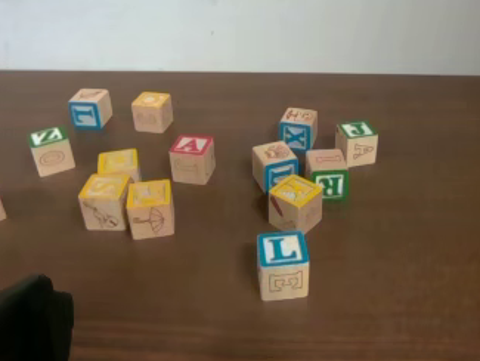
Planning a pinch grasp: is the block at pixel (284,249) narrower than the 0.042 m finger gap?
Yes.
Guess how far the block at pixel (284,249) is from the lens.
Roughly 30.4 cm.
